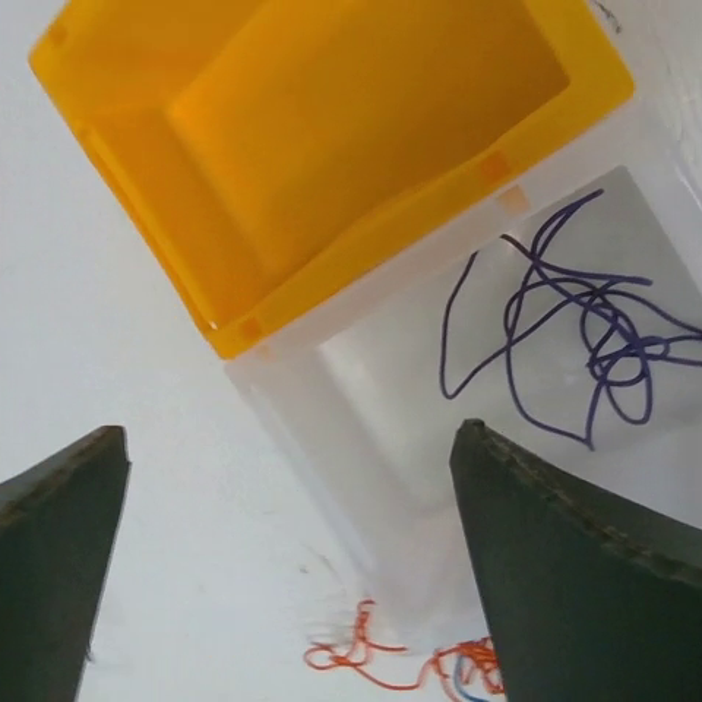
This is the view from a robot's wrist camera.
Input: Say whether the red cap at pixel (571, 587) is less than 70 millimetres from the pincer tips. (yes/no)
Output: I can't tell, because I don't see any red cap.
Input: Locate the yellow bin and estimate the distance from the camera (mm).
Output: (332, 132), 249 millimetres
